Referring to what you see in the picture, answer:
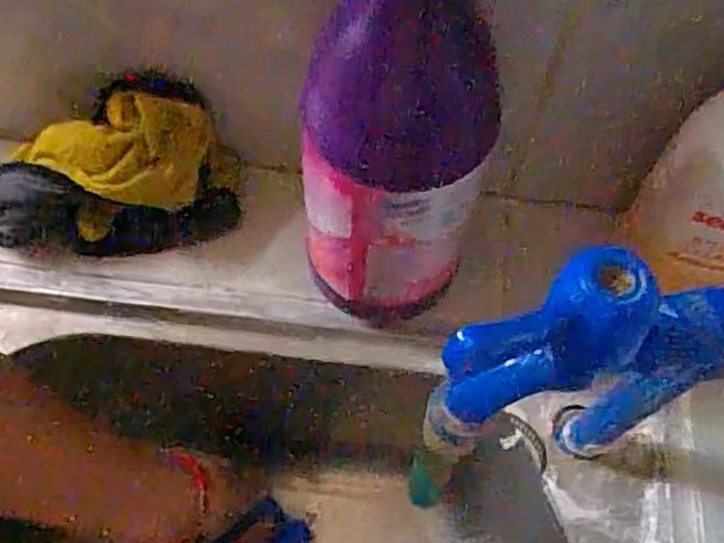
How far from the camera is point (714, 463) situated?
39.0cm

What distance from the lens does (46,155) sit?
400 mm

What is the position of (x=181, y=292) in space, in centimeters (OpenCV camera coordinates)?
(-10.7, 1.2, 43.2)

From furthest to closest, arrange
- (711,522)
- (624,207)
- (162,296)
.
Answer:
(162,296) > (711,522) > (624,207)

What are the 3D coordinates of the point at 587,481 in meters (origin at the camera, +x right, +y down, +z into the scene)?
(0.125, 0.116, 0.393)

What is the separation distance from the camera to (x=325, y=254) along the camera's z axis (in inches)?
14.58

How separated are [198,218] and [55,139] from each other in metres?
0.087

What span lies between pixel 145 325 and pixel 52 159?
0.107 meters

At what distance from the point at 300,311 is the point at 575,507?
0.622 ft

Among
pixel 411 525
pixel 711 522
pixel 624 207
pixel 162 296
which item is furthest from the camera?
pixel 411 525

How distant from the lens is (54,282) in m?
0.432

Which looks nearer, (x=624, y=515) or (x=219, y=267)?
(x=624, y=515)

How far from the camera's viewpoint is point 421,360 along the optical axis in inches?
16.77

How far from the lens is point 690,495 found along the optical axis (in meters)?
0.386

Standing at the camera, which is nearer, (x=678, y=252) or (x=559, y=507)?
(x=678, y=252)

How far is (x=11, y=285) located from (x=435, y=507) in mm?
343

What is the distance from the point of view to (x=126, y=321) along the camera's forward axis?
1.418 ft

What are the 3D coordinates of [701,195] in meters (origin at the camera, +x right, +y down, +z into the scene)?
(0.153, -0.034, 0.315)

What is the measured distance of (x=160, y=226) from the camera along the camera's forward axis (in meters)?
0.418

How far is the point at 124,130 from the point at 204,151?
43mm

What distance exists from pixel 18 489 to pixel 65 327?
9.3 cm

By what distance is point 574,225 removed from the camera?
35.1cm
